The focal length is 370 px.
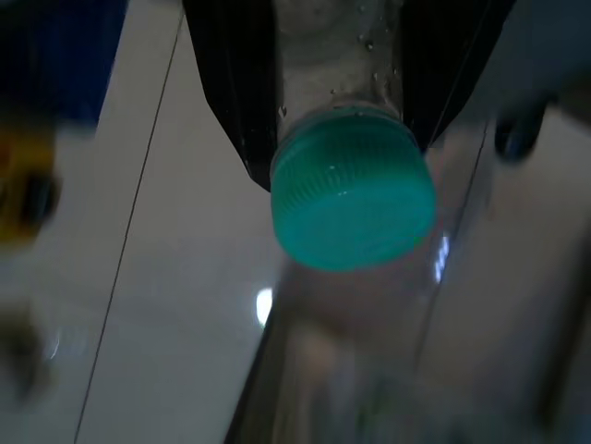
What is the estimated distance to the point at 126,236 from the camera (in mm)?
643

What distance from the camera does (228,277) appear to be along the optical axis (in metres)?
0.646

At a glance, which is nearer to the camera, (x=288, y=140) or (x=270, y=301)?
(x=288, y=140)

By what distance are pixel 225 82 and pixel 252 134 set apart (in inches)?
0.46

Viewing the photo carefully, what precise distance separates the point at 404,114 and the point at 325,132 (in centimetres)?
2.4

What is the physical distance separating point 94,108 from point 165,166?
15.6 centimetres

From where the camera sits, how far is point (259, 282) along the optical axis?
2.116ft

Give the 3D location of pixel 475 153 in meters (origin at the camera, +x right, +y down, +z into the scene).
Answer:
(0.310, -0.133, 0.630)

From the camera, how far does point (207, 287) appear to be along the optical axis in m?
0.647

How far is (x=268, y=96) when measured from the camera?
73mm

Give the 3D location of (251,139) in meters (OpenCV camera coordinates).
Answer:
(-0.009, -0.019, 0.077)

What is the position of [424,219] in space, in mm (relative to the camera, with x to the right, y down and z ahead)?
(23, -2, 66)

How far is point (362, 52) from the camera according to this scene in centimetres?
7.1

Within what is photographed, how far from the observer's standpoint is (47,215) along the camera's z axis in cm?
63.3

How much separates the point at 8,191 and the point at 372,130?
688 millimetres

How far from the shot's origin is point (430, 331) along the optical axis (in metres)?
0.664

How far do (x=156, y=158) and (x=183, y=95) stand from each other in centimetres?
11.7

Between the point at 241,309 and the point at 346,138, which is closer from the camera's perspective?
the point at 346,138

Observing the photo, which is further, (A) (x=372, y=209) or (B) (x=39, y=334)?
(B) (x=39, y=334)

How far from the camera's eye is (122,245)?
2.113 feet

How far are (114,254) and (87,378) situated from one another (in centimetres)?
23.2
